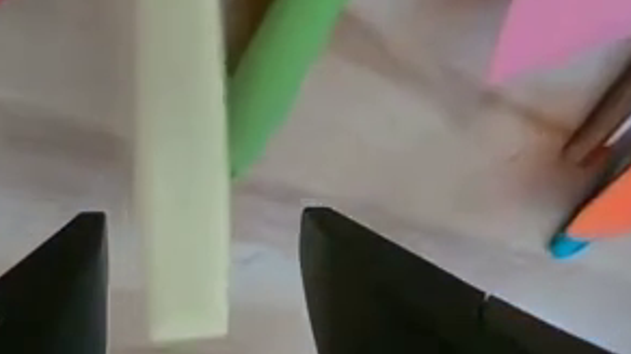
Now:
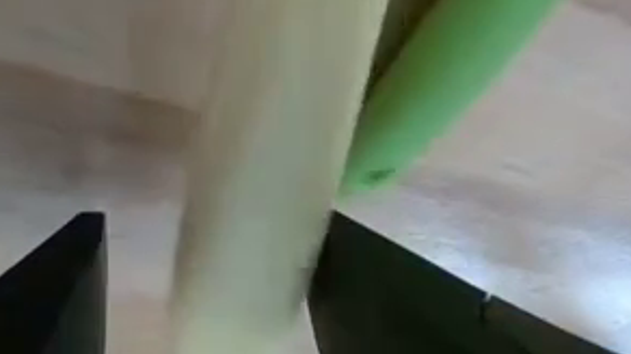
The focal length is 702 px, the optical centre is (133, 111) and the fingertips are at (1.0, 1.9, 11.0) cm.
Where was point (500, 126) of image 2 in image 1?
[311, 148]
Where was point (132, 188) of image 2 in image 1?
[50, 185]
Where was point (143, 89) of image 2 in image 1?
[56, 111]
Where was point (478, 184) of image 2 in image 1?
[306, 194]
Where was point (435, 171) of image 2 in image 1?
[270, 182]
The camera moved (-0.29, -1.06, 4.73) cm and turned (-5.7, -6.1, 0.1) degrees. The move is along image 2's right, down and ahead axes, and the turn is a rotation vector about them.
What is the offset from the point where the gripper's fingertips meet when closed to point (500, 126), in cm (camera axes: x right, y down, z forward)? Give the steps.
In image 1: (311, 148)
Lens distortion: small
Without the rotation = (311, 148) rotated by (5.7, 6.1, -0.1) degrees = (393, 78)
Parallax in x = 393 − 500 = -107 px
Pixels from centre = 393 − 133 = 260 px
Depth = (focal length × move right − pixels from centre × move ahead) / parallax = (702 × (-0.29) − 260 × 4.73) / (-107) = (-203.58 − 1229.8) / (-107) = -1433.38 / (-107) = 13.4 cm
Right of the camera = (x − centre x) × depth / focal length = (500 − 133) × 13.4 / 702 = 7.0 cm
Down from the camera = (y − centre y) × depth / focal length = (126 − 111) × 13.4 / 702 = 0.3 cm
Offset = (right, down, depth) − fingertips = (7.0, 0.3, 13.4) − (1.0, 1.9, 11.0) = (6.0, -1.6, 2.4) cm
Would the fingertips close on that exact spot? no
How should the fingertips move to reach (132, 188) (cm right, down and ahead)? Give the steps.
In image 1: (50, 185)
Lens distortion: small
Without the rotation = (50, 185) rotated by (5.7, 6.1, -0.1) degrees = (125, 115)
Parallax in y = 115 − 188 = -73 px
Pixels from centre = 115 − 111 = 4 px
Depth = (focal length × move down − pixels from centre × move ahead) / parallax = (702 × (-1.06) − 4 × 4.73) / (-73) = (-744.12 − 18.92) / (-73) = -763.04 / (-73) = 10.5 cm
Right of the camera = (x − centre x) × depth / focal length = (132 − 133) × 10.5 / 702 = 0.0 cm
Down from the camera = (y − centre y) × depth / focal length = (188 − 111) × 10.5 / 702 = 1.2 cm
Offset = (right, down, depth) − fingertips = (0.0, 1.2, 10.5) − (1.0, 1.9, 11.0) = (-1.0, -0.7, -0.5) cm
Would the fingertips close on that exact spot? yes
